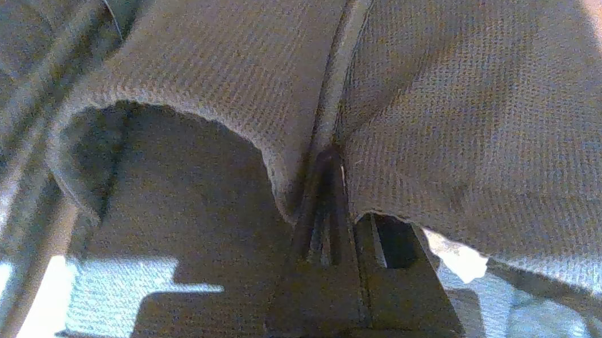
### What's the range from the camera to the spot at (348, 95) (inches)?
5.5 in, roughly.

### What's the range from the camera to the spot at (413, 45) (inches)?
5.6 in, roughly.

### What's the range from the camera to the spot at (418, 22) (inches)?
5.9 in, roughly.

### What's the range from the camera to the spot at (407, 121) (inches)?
4.9 in, roughly.

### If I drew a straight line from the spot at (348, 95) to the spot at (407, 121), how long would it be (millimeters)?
approx 26 mm

